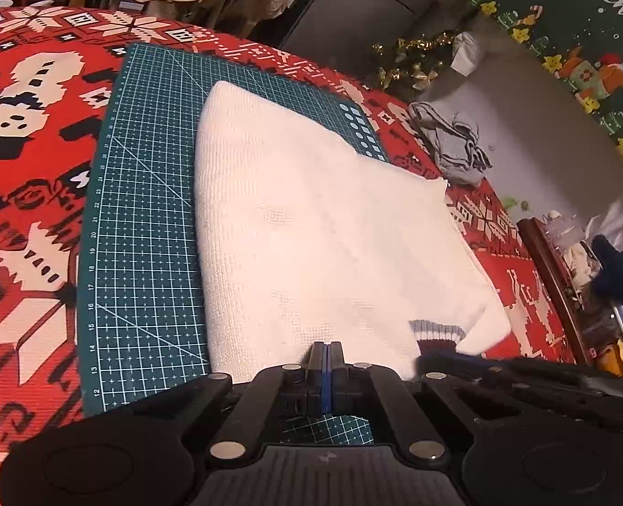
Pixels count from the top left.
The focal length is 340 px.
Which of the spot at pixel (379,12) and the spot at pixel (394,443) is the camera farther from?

spot at pixel (379,12)

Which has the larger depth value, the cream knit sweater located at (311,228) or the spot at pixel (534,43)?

spot at pixel (534,43)

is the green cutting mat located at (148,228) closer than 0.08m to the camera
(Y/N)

N.

